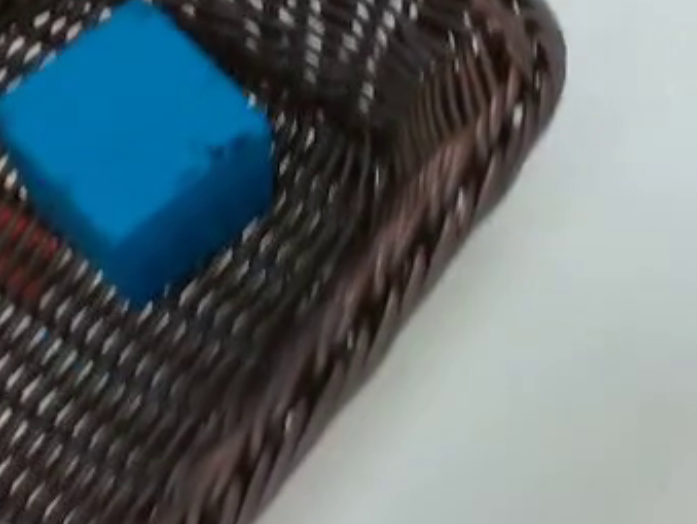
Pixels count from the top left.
nearest to cam (point <669, 446>|point <352, 333>)	point <352, 333>
point <564, 107> or point <373, 399> farther away	point <564, 107>
depth difference (point <632, 111> farther than point <597, 451>) (cm)	8
point <646, 70> z distance from camera (cm)	58
